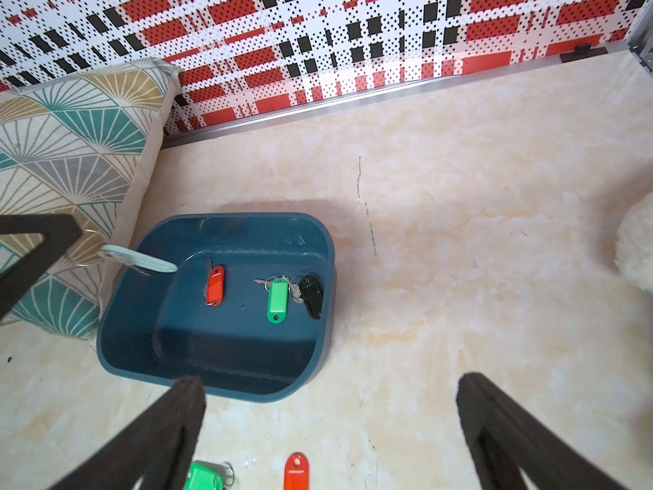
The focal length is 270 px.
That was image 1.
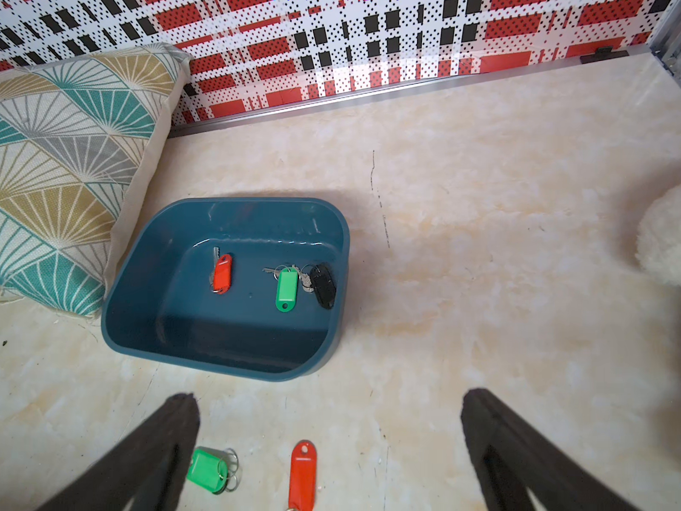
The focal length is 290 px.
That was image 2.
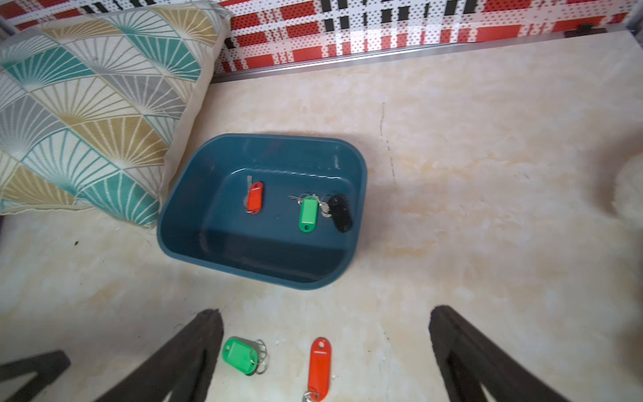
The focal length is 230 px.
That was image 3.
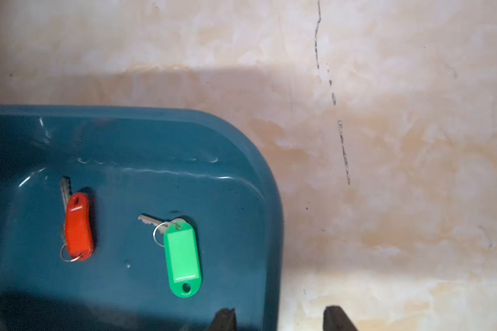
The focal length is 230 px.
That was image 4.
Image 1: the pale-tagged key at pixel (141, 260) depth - 288 millimetres.
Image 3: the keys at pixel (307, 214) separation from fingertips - 213 millimetres.
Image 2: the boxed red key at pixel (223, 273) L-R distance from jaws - 129 millimetres left.
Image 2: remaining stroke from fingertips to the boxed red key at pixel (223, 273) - 236 millimetres.
